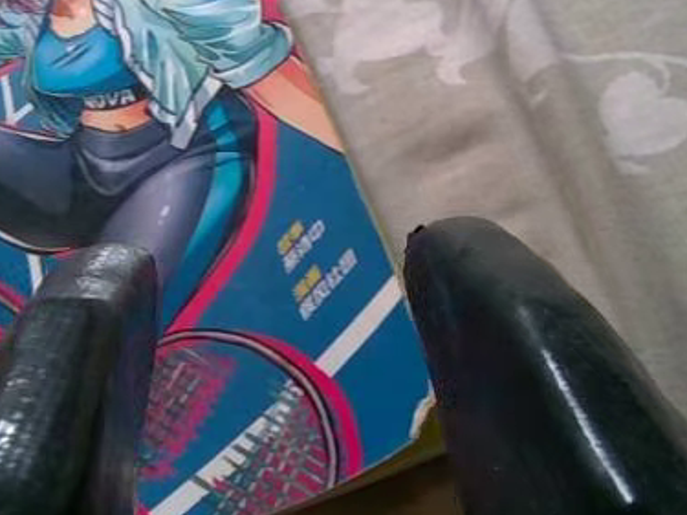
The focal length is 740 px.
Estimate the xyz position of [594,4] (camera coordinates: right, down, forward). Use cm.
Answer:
(5.4, -5.5, 16.1)

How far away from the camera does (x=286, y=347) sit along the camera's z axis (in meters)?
0.137

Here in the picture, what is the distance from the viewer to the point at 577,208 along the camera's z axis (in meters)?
0.142

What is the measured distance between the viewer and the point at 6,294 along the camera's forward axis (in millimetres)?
155

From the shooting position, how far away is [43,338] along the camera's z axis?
0.069 m

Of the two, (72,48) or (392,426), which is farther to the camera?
(72,48)

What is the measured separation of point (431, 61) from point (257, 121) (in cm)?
4.1

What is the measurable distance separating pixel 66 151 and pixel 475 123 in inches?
3.70

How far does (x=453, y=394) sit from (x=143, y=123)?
0.102 m

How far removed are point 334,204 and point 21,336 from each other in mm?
84

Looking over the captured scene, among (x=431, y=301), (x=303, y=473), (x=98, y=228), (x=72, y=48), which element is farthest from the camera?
(x=72, y=48)

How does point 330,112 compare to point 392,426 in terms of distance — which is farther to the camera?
point 330,112

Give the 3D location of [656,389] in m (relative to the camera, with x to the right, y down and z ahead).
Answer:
(0.029, 0.012, 0.070)

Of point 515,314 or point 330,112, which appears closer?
point 515,314

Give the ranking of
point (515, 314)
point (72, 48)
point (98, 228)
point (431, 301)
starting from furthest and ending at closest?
point (72, 48) > point (98, 228) > point (431, 301) > point (515, 314)

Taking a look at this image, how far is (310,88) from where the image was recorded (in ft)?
0.524

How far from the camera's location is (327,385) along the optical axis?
132mm

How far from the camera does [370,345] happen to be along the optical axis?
13.3cm

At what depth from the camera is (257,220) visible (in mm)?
149

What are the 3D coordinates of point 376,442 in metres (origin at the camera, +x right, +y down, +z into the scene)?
(0.005, 0.031, 0.126)

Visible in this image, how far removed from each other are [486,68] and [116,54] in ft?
0.294

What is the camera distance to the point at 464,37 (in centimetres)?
16.4
